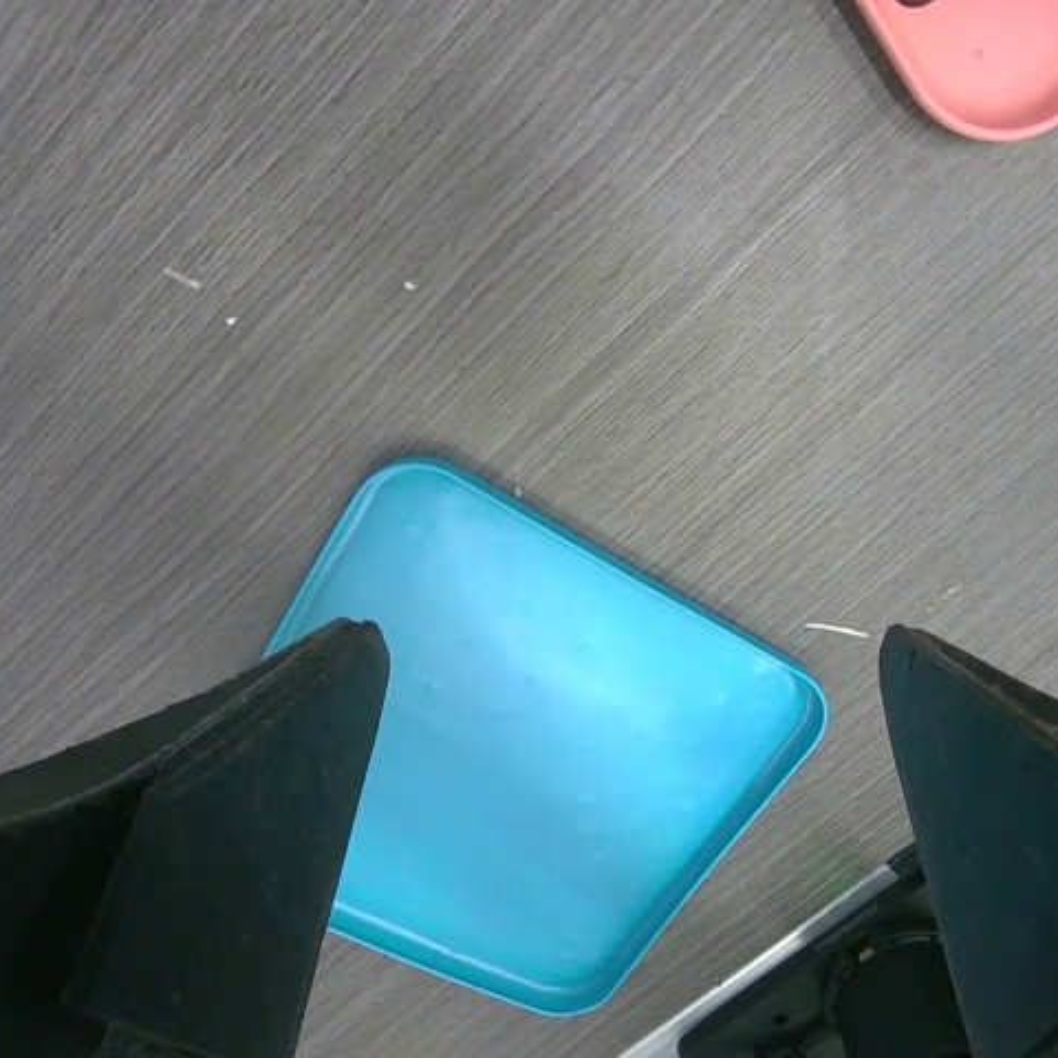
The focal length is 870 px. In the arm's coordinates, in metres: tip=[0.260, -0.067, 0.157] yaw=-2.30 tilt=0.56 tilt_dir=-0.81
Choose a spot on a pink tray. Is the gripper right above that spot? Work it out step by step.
Pink tray: at (997, 67)
Where the gripper would land: (612, 453)
Gap right in the image ≈ 0.113 m
Gap up in the image ≈ 0.115 m
Image right, in the arm's axes = (cos(yaw), sin(yaw)) = (cos(-2.30), sin(-2.30)) = (-0.666, -0.746)
Image up, in the arm's axes = (-sin(yaw), cos(yaw)) = (0.746, -0.666)
Move = gap right * image right + gap up * image up = 0.113 * (-0.666, -0.746) + 0.115 * (0.746, -0.666) = (0.011, -0.161) m
New position = tip + move = (0.260, -0.067) + (0.011, -0.161) = (0.271, -0.228) m
Distance to move = sqrt(0.011^2 + (-0.161)^2) = 0.161 m
Lined up (within 0.02 m)? 0.161 >= 0.02, so no
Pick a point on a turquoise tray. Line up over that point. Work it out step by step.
Turquoise tray: at (587, 732)
Where the gripper would land: (612, 453)
Gap right in the image ≈ -0.011 m
Gap up in the image ≈ -0.106 m
Image right, in the arm's axes = (cos(yaw), sin(yaw)) = (cos(-2.30), sin(-2.30)) = (-0.666, -0.746)
Image up, in the arm's axes = (-sin(yaw), cos(yaw)) = (0.746, -0.666)
Move = gap right * image right + gap up * image up = -0.011 * (-0.666, -0.746) + (-0.106) * (0.746, -0.666) = (-0.072, 0.079) m
New position = tip + move = (0.260, -0.067) + (-0.072, 0.079) = (0.188, 0.012) m
Distance to move = sqrt((-0.072)^2 + 0.079^2) = 0.107 m
Already lined up (within 0.02 m)? 0.107 >= 0.02, so no
